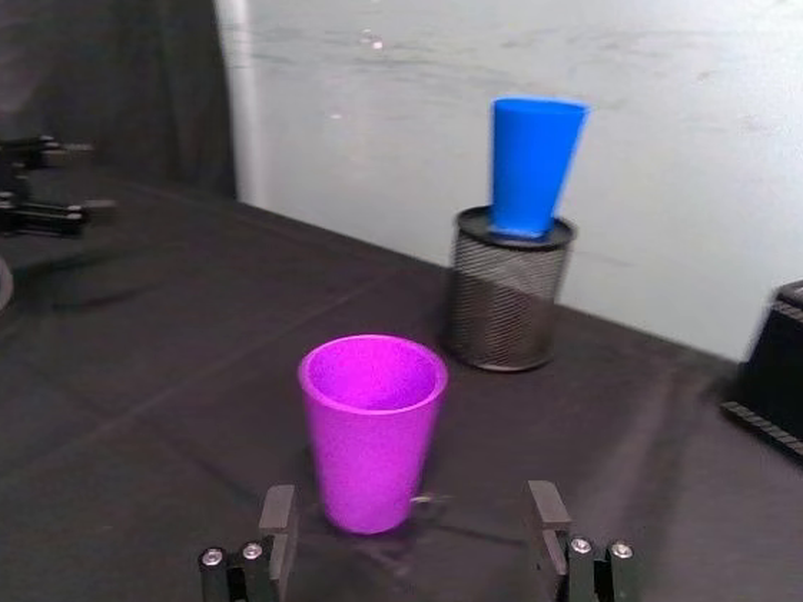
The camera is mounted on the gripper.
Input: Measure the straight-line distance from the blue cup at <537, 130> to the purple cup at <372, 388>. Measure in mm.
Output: Estimated: 195 mm.
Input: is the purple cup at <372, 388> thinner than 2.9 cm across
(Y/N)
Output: N
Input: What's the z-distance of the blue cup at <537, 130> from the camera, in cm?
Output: Roughly 35.1 cm from the viewpoint.
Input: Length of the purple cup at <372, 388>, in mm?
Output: 93 mm.
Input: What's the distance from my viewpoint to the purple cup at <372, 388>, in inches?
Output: The depth is 11.4 in.
